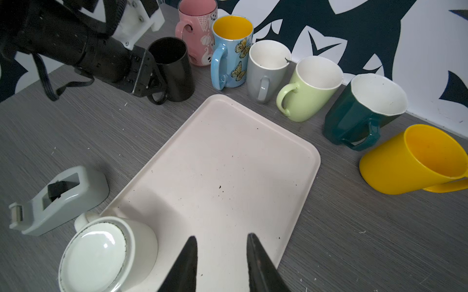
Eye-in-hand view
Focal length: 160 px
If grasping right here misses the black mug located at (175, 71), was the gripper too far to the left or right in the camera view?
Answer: Right
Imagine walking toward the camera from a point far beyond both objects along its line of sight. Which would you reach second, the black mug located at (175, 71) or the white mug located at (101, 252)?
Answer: The white mug
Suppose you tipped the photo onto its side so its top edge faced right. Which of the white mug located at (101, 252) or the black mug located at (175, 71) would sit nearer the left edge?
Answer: The white mug
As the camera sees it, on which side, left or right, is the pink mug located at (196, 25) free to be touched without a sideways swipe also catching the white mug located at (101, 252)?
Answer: Right
